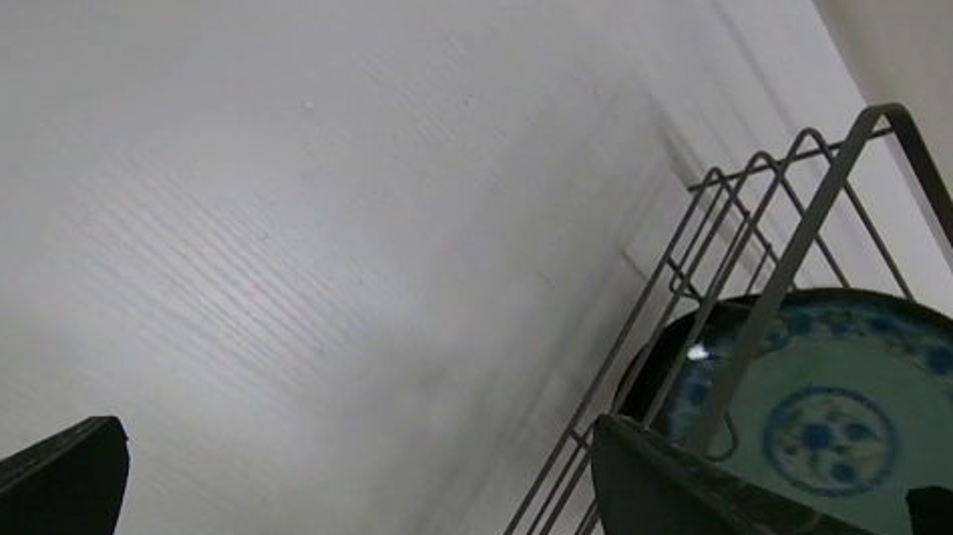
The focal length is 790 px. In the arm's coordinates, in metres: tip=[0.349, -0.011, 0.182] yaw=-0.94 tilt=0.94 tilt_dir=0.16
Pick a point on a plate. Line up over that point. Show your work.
Plate: at (867, 401)
Where the gripper would land: (124, 358)
Offset right in the picture: about 0.304 m
Offset up in the picture: about -0.029 m
Picture right, in the arm's axes = (cos(yaw), sin(yaw)) = (cos(-0.94), sin(-0.94)) = (0.590, -0.808)
Picture up, in the arm's axes = (-sin(yaw), cos(yaw)) = (0.808, 0.590)
Move = offset right * picture right + offset up * picture up = 0.304 * (0.590, -0.808) + (-0.029) * (0.808, 0.590) = (0.156, -0.263) m
Goal = tip + move = (0.349, -0.011) + (0.156, -0.263) = (0.505, -0.274) m
Length of the move = sqrt(0.156^2 + (-0.263)^2) = 0.306 m
Lined up to begin with (within 0.02 m)? 0.306 >= 0.02, so no
